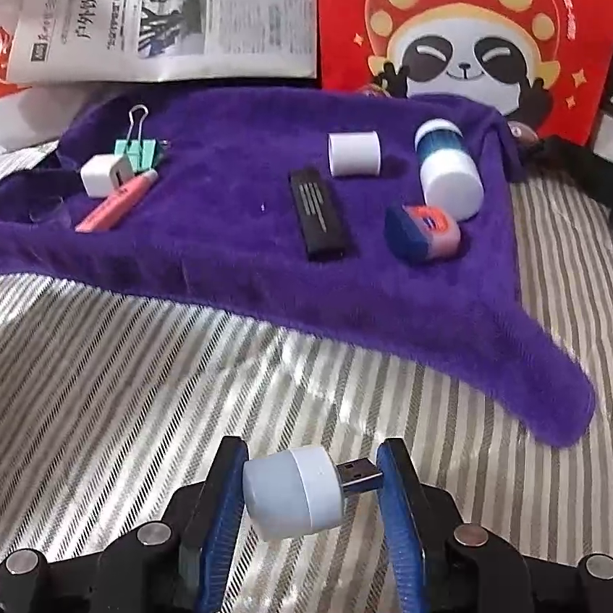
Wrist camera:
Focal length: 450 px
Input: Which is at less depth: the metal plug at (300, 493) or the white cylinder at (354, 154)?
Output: The metal plug.
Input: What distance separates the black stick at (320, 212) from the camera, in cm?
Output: 24.2 cm.
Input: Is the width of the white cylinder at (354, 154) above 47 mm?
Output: Nope.
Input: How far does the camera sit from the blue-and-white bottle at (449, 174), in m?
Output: 0.230 m.
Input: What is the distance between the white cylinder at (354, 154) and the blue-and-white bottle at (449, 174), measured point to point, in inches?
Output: 2.7 in.
